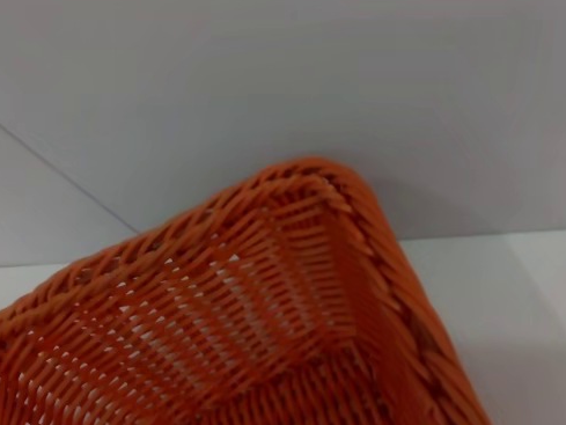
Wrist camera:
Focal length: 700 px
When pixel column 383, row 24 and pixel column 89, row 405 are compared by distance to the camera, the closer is pixel column 383, row 24.
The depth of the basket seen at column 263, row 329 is 0.371 meters.
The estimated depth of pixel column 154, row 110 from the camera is 0.293 meters.
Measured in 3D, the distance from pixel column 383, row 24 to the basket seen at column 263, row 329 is 0.188 meters.
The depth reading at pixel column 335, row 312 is 0.363 meters.
